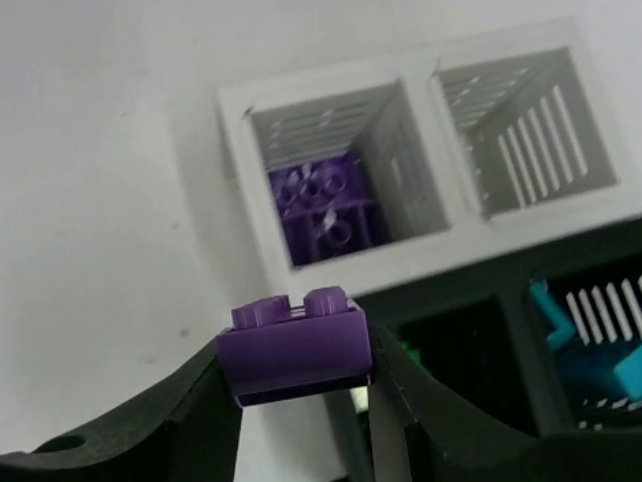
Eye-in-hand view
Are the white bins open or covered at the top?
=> The white bins are open at the top.
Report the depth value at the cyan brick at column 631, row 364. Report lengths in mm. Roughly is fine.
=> Approx. 260 mm
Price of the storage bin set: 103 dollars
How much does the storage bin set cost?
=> The storage bin set costs 103 dollars.
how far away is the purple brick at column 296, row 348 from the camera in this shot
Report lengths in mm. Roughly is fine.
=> Approx. 115 mm
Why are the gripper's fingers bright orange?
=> The gripper's fingers aren't orange; they are black.
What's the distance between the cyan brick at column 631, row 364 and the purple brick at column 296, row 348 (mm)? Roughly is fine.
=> Approx. 218 mm
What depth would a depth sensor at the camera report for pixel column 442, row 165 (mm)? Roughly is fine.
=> Approx. 249 mm
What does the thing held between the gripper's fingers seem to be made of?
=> It seems to be made of plastic.
